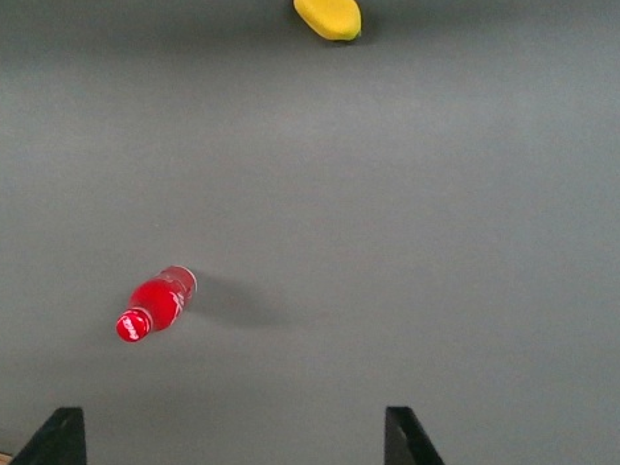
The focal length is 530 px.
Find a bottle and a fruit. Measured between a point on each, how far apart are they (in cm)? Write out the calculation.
Bottle: at (152, 304), depth ≈ 49.1 cm
Fruit: at (328, 5), depth ≈ 52.8 cm
Gap across the image ≈ 34.1 cm
Depth gap = 52.8 − 49.1 = 3.7 cm
Straight-line distance = √(gap across the image² + depth gap²) = √(34.1² + 3.7²) = 34.3 cm
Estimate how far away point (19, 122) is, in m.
0.606
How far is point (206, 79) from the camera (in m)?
0.588
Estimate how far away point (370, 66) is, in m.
0.576
